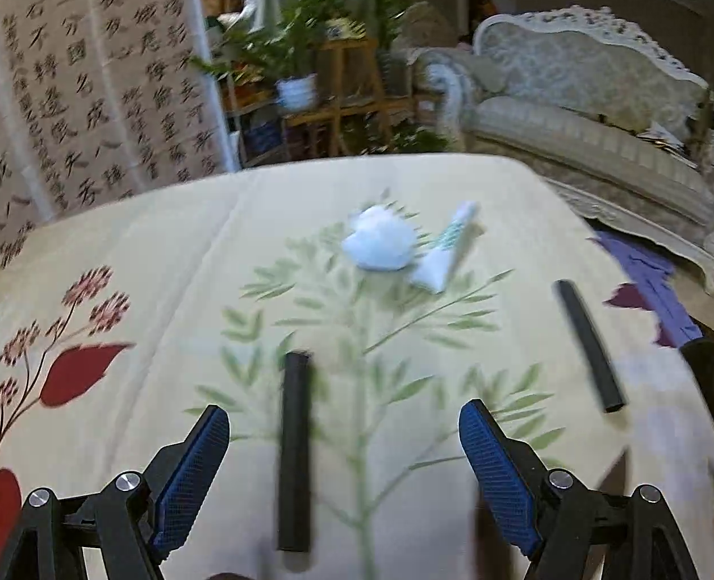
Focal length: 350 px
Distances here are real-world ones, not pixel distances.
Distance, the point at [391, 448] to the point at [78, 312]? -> Roughly 0.262 meters.
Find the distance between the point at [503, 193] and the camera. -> Roughly 0.307 meters.
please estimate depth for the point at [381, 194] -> Roughly 0.312 meters.
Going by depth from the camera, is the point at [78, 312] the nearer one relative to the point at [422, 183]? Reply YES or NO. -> YES.
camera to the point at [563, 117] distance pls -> Roughly 1.245 meters.
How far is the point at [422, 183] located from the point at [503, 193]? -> Roughly 0.080 meters.
